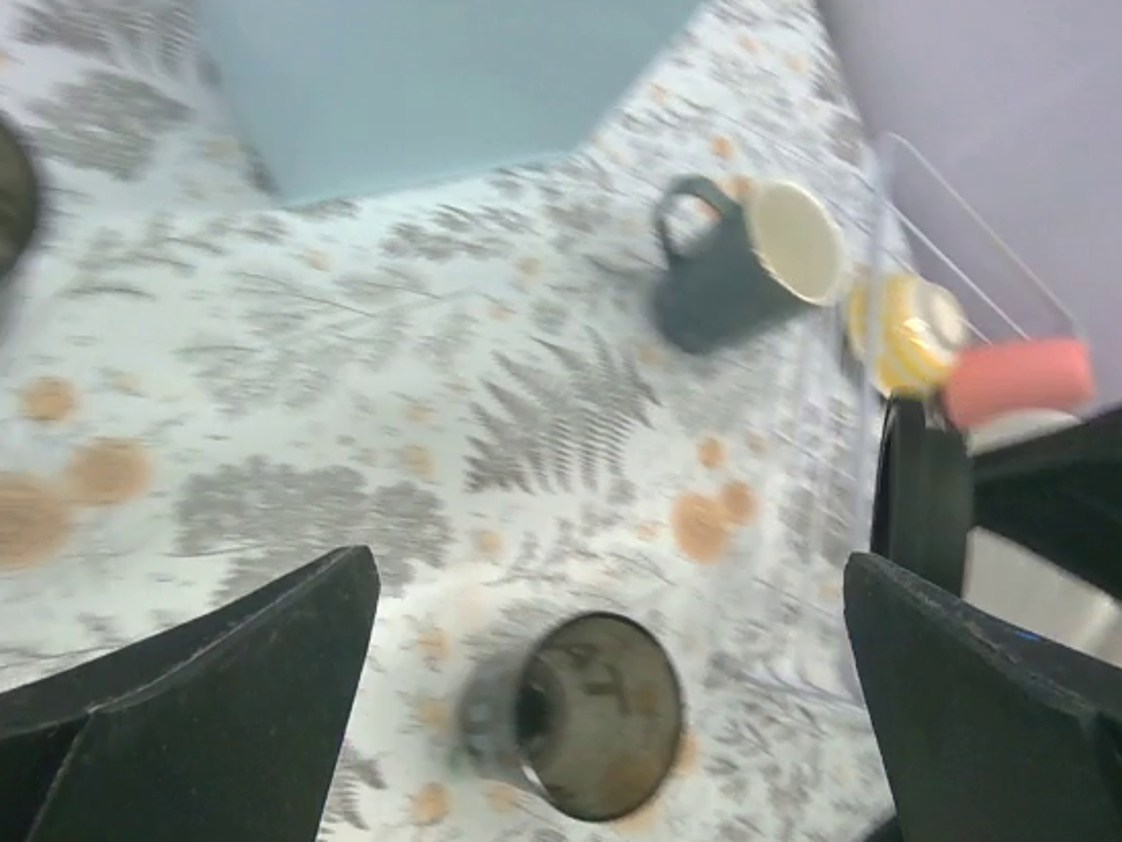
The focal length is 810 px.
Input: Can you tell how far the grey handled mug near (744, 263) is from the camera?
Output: Approx. 18.4 in
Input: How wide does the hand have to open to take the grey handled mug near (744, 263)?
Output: Approx. 4.6 in
